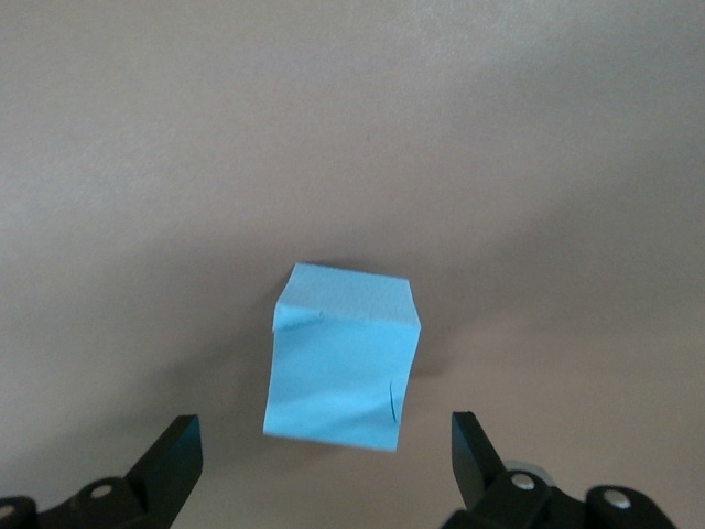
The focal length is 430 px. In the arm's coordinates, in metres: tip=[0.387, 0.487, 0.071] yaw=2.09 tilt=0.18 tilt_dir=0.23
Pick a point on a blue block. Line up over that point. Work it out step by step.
Blue block: at (346, 324)
Where the gripper would land: (327, 421)
Error right in the image ≈ 0.008 m
Error up in the image ≈ 0.042 m
Image right, in the arm's axes = (cos(yaw), sin(yaw)) = (cos(2.09), sin(2.09)) = (-0.496, 0.868)
Image up, in the arm's axes = (-sin(yaw), cos(yaw)) = (-0.868, -0.496)
Move = error right × image right + error up × image up = 0.008 × (-0.496, 0.868) + 0.042 × (-0.868, -0.496) = (-0.040, -0.014) m
Target = tip + move = (0.387, 0.487) + (-0.040, -0.014) = (0.347, 0.473) m
Distance to move = √((-0.040)² + (-0.014)²) = 0.042 m
Lined up before moving (within 0.02 m)? 0.042 ≥ 0.02, so no
